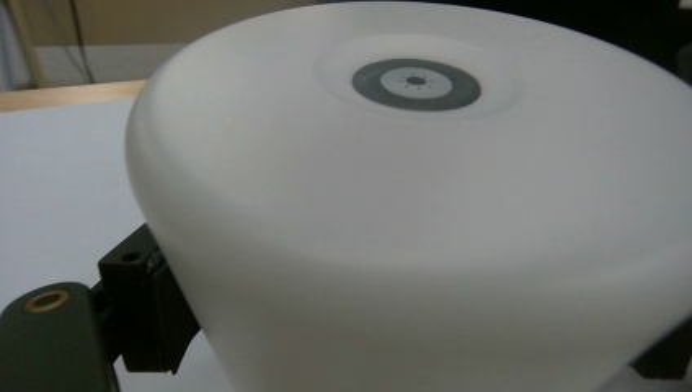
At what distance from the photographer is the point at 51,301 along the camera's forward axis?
7.3cm

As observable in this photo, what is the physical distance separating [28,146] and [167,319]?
0.893 ft

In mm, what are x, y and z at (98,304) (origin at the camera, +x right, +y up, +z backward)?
(-55, -24, -78)

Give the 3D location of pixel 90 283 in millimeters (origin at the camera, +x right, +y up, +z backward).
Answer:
(-134, -46, -185)

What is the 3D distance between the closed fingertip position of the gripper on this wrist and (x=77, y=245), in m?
0.187

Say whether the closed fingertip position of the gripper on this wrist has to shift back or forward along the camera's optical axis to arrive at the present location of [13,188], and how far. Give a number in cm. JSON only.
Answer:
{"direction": "forward", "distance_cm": 11.3}

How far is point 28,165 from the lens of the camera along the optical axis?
245 millimetres

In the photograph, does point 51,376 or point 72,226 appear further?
point 72,226

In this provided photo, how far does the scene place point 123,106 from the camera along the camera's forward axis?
1.078ft

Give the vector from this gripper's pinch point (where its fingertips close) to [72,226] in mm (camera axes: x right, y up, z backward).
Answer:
(-174, -11, -98)

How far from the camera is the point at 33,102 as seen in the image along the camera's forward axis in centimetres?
32.9

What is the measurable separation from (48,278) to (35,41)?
1496 millimetres

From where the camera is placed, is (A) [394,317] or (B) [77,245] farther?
(B) [77,245]

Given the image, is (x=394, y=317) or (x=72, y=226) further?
(x=72, y=226)

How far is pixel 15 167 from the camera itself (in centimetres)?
24.2

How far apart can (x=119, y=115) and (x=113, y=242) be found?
162mm

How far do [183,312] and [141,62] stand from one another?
165.5 cm

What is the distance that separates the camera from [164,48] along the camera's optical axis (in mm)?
1451

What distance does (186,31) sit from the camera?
4.828ft

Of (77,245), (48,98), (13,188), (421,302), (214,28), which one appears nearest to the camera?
(421,302)

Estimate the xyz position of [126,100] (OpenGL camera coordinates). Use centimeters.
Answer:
(-21.1, 9.2, -33.8)

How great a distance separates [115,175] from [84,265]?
0.084m

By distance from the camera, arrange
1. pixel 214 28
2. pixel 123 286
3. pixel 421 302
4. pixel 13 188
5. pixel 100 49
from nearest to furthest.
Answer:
pixel 421 302 < pixel 123 286 < pixel 13 188 < pixel 100 49 < pixel 214 28

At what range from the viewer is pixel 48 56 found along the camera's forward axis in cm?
126.3

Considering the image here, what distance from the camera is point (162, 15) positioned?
4.532 ft

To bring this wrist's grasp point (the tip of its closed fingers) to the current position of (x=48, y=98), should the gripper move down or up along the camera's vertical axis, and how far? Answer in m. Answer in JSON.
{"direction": "up", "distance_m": 0.101}

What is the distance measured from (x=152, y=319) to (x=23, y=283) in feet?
0.512
